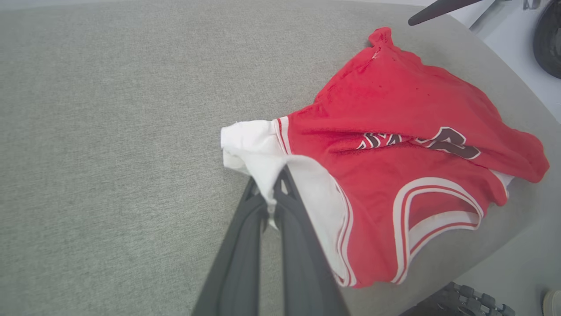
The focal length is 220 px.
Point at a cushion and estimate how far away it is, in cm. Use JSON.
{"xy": [109, 131], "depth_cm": 20.6}
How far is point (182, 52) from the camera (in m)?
0.28
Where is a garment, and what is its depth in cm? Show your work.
Location: (394, 114)
Edge pixels: (330, 80), (439, 234)
Apparent size = sqrt((439 - 330)^2 + (234 - 80)^2) = 189 px
Physical size: about 22.2 cm
Distance from the camera = focal length * physical size / apparent size = 220 * 22.2 / 189 = 25.8 cm
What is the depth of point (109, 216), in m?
0.17
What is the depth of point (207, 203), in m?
0.20
